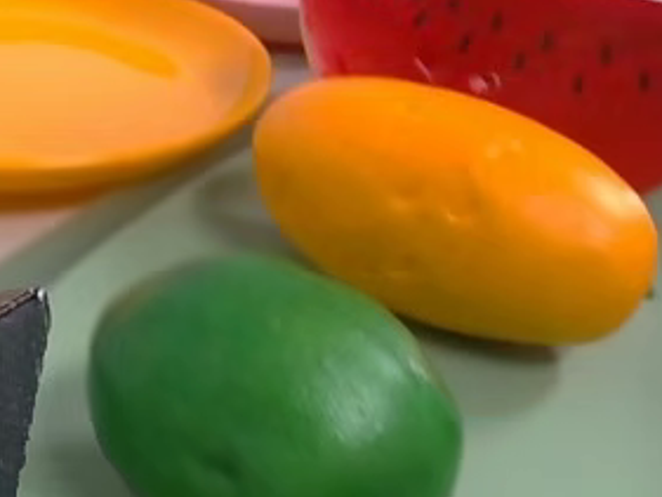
> So how far away from us is pixel (x=439, y=31) in this picture? Tell me briefly.
The camera is separated from pixel (x=439, y=31) by 314 mm.
> depth of pixel (x=288, y=154)
Tell me briefly.
Pixel (x=288, y=154) has a depth from the camera of 241 mm.
> Who's closer to the camera, pixel (x=616, y=55) or pixel (x=394, y=184)? Tell me briefly.
Depth-wise, of pixel (x=616, y=55) and pixel (x=394, y=184), the nearer is pixel (x=394, y=184).
> Tell me if pixel (x=331, y=444) is nearer to the camera than 370 mm. True or false?
true
> Quick one: depth of pixel (x=314, y=401)? Tell me briefly.
From the lens, pixel (x=314, y=401) is about 153 mm away.
> How far from pixel (x=288, y=154) is pixel (x=248, y=281)? Tell me briefly.
The 3D distance between pixel (x=248, y=281) and pixel (x=288, y=154) comes to 78 mm.
> Distance of pixel (x=248, y=281) from the lens? Tell me briefly.
The z-distance from the camera to pixel (x=248, y=281) is 169 mm.
